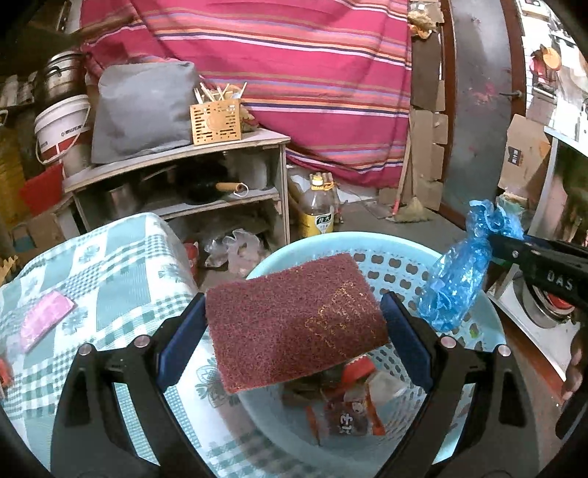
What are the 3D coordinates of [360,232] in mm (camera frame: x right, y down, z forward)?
(79, -2, 263)

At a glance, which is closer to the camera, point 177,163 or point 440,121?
point 177,163

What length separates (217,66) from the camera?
712mm

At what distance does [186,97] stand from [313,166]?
75.2 cm

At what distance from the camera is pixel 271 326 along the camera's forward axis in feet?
0.316

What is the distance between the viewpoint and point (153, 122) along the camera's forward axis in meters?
0.553

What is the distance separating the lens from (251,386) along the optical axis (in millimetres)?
80

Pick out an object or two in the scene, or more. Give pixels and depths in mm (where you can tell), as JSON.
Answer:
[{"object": "oil bottle", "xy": [318, 217], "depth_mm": 1015}, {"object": "broom", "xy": [408, 210], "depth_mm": 1312}, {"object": "green checked cloth", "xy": [110, 279], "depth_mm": 216}, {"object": "light blue plastic basket", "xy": [401, 265], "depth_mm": 257}, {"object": "pink wrapper", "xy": [46, 320]}]

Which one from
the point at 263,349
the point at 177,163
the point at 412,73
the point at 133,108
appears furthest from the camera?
the point at 412,73

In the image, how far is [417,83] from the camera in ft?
3.660

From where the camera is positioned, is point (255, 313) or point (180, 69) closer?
point (255, 313)

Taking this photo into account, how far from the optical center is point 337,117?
1.035m

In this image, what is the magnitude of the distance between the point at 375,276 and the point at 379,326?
0.192m

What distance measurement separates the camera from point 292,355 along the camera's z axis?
89 mm

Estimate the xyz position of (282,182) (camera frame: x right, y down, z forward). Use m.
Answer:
(-0.039, -0.170, 0.728)

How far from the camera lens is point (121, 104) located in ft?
1.582

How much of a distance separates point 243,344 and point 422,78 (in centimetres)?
171.6

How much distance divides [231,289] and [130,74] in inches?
32.85
